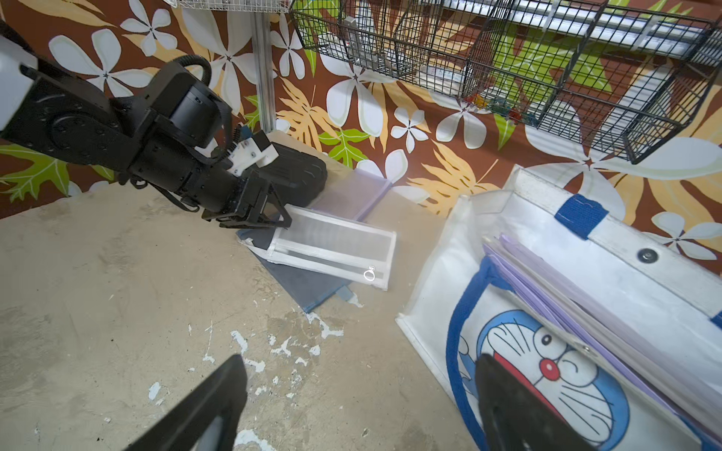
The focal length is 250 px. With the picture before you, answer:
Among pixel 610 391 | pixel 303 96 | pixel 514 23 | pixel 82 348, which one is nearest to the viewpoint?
pixel 610 391

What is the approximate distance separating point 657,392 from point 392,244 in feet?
1.090

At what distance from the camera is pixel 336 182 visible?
0.664m

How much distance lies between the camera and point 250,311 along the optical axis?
15.06 inches

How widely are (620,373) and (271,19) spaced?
88.9 centimetres

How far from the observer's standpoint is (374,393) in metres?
0.330

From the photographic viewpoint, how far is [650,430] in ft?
0.584

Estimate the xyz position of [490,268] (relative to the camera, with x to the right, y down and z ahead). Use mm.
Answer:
(109, 34, 210)

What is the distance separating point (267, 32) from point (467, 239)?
2.501 feet

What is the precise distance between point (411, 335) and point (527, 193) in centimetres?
24.6

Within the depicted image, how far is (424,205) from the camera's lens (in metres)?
0.661

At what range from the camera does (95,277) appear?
386 millimetres

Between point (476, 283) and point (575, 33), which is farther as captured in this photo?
point (575, 33)

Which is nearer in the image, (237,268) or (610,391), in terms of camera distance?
(610,391)

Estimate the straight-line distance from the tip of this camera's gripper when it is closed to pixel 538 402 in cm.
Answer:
5.5

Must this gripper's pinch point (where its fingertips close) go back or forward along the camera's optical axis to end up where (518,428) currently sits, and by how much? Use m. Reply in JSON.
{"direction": "back", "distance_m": 0.024}

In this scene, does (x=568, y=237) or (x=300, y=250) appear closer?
(x=568, y=237)

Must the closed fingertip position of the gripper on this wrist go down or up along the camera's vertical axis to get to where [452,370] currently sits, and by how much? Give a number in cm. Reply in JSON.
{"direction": "down", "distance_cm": 9.4}

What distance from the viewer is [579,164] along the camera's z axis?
444mm

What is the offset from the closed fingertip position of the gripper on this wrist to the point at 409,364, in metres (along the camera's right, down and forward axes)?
(0.071, 0.135, 0.267)

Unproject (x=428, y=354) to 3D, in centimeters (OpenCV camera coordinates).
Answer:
(10.1, 17.5, 36.8)

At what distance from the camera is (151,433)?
61 mm

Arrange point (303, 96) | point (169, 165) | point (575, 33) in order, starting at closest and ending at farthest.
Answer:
point (169, 165)
point (575, 33)
point (303, 96)

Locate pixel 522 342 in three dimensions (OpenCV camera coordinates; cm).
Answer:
(15.6, 10.5, 24.2)

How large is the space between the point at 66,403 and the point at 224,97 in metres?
0.678

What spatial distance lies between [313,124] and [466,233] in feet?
2.064

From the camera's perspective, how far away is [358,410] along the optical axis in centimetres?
31.4
